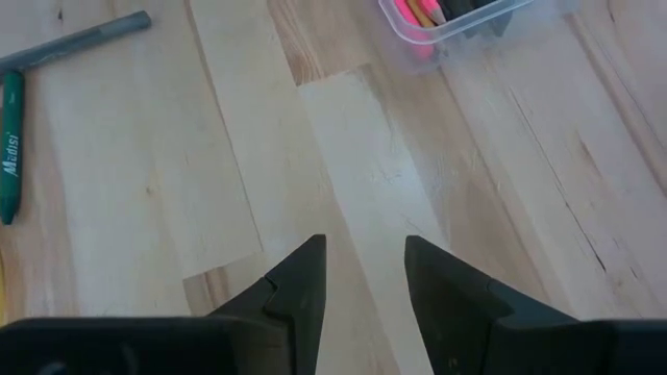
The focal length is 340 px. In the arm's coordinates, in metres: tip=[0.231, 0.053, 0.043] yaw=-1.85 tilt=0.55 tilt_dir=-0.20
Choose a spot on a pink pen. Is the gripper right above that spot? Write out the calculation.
Pink pen: pixel (409, 17)
Where the gripper would land: (362, 251)
Error right in the picture ~ 0.026 m
Error up in the picture ~ 0.123 m
Picture right, in the arm's axes = (cos(yaw), sin(yaw)) = (cos(-1.85), sin(-1.85)) = (-0.276, -0.961)
Picture up, in the arm's axes = (-sin(yaw), cos(yaw)) = (0.961, -0.276)
Move = error right * picture right + error up * picture up = 0.026 * (-0.276, -0.961) + 0.123 * (0.961, -0.276) = (0.111, -0.059) m
Goal = tip + move = (0.231, 0.053) + (0.111, -0.059) = (0.342, -0.006) m
Length of the move = sqrt(0.111**2 + (-0.059)**2) = 0.126 m
Lined up (within 0.02 m)? 0.126 >= 0.02, so no
